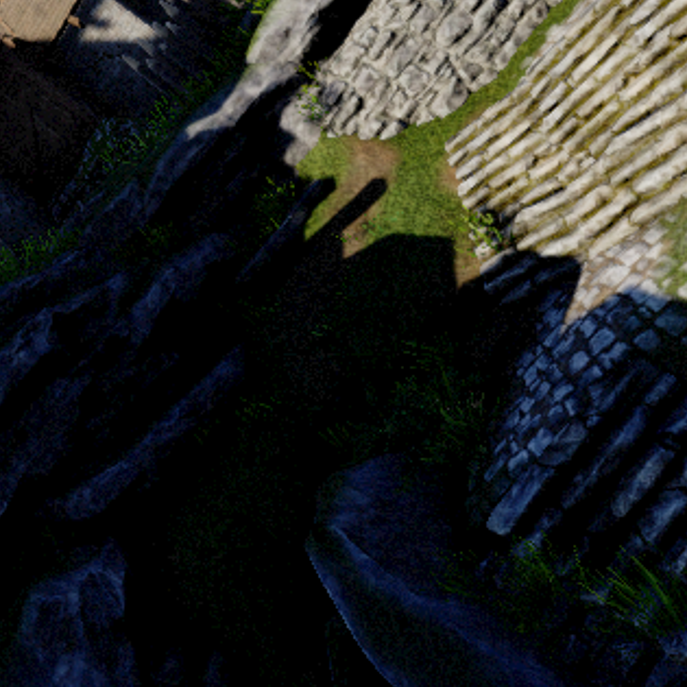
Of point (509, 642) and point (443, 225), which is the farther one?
point (443, 225)

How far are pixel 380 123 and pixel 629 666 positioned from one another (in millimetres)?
9758

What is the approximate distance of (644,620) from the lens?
629 cm

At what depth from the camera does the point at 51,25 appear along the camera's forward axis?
20.7 meters

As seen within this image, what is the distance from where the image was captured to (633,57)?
992cm

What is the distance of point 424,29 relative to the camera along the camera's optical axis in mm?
12967

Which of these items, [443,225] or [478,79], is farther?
[478,79]

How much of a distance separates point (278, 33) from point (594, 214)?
689 centimetres

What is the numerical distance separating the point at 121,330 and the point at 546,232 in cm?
651

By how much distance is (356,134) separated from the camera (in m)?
13.5

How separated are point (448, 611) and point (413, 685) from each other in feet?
2.32

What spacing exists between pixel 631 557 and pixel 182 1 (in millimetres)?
14490

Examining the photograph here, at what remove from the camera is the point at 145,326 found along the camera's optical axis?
1087 cm

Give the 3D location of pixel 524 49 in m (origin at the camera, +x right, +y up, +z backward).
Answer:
(3.10, 5.31, -12.94)

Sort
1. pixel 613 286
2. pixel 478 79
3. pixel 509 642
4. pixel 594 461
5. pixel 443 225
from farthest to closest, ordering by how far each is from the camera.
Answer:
1. pixel 478 79
2. pixel 443 225
3. pixel 613 286
4. pixel 594 461
5. pixel 509 642

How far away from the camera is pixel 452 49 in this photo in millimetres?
13021

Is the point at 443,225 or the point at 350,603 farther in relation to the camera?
the point at 443,225

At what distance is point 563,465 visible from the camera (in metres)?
7.42

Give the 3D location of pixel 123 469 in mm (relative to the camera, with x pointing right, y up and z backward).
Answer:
(-3275, -1842, -9989)

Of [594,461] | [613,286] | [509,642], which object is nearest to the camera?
[509,642]

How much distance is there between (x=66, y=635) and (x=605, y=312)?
23.5 ft

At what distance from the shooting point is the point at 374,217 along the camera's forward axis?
12794mm

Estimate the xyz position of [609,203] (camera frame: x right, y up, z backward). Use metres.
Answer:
(3.35, 1.88, -9.87)
